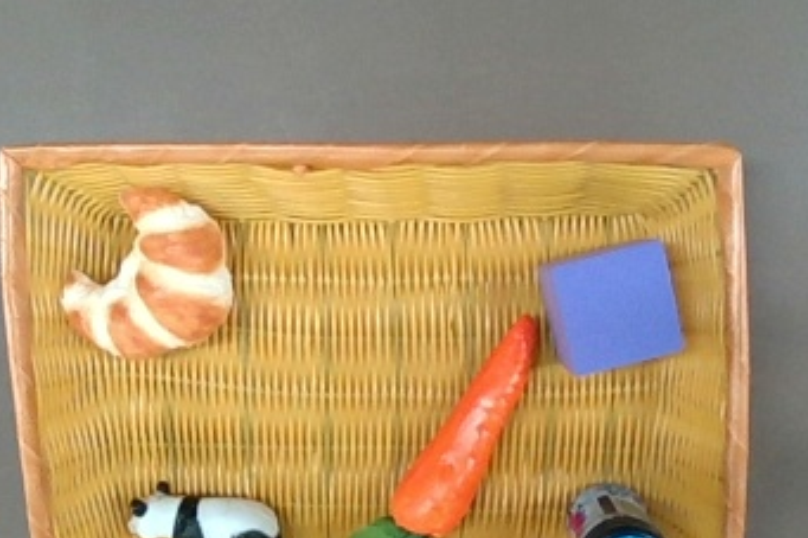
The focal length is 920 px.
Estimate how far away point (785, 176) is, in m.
0.538
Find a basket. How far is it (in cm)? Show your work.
Location: (385, 261)
Edge pixels: (15, 401), (747, 401)
Span in the image = 747 - 15 = 732 px
True span: about 39.7 cm
Depth = focal length * true span / span in the image = 920 * 39.7 / 732 = 49.9 cm
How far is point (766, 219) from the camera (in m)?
0.541
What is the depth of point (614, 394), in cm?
54.9
